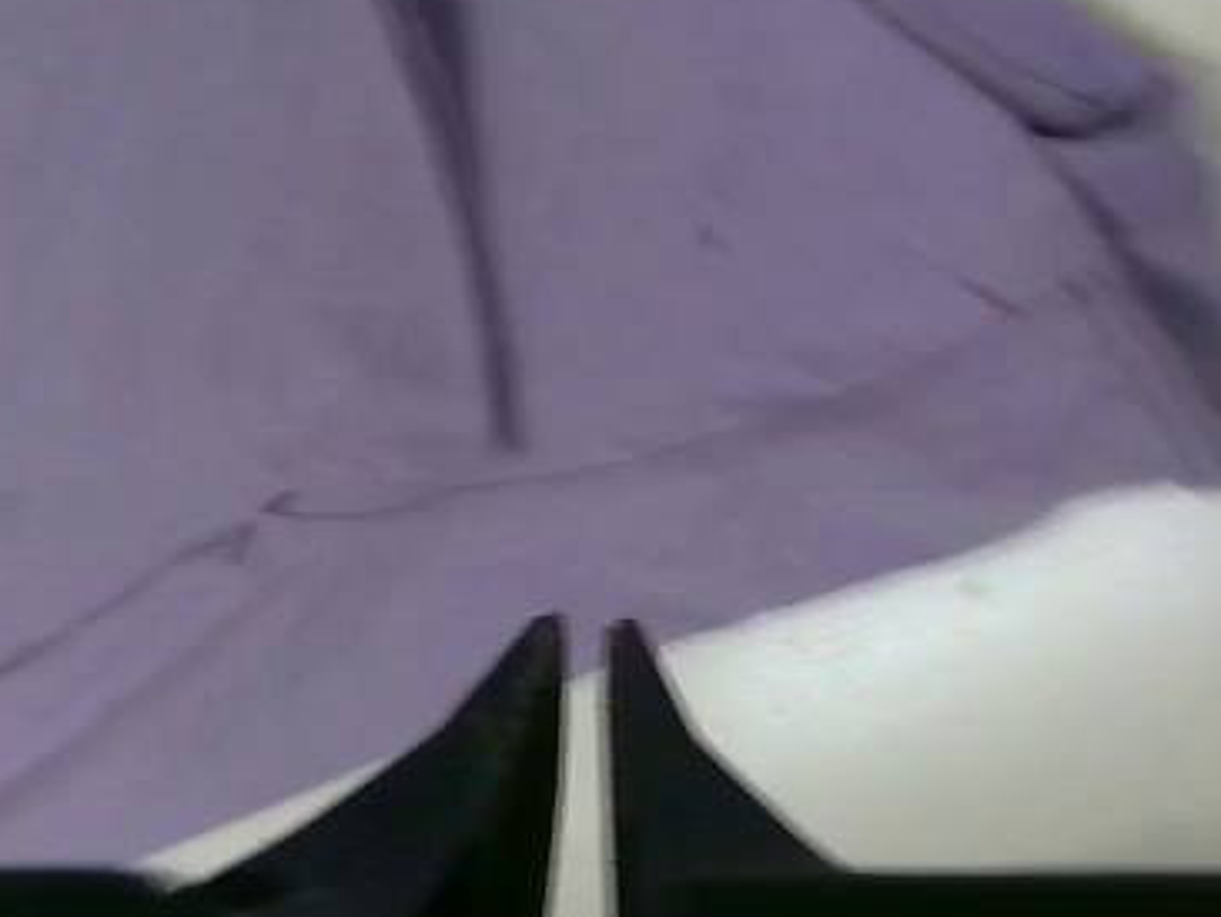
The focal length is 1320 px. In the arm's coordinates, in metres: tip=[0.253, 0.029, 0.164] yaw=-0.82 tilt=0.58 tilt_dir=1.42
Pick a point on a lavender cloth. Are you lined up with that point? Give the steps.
Lavender cloth: pixel (222, 199)
Spot straight below the gripper: (878, 292)
Offset right in the image ≈ -0.166 m
Offset up in the image ≈ 0.006 m
Image right, in the arm's axes = (cos(yaw), sin(yaw)) = (cos(-0.82), sin(-0.82)) = (0.682, -0.731)
Image up, in the arm's axes = (-sin(yaw), cos(yaw)) = (0.731, 0.682)
Move = offset right · image right + offset up · image up = -0.166 · (0.682, -0.731) + 0.006 · (0.731, 0.682) = (-0.109, 0.125) m
New position = tip + move = (0.253, 0.029) + (-0.109, 0.125) = (0.144, 0.154) m
Distance to move = √((-0.109)² + 0.125²) = 0.166 m
Lined up (within 0.02 m)? 0.166 ≥ 0.02, so no
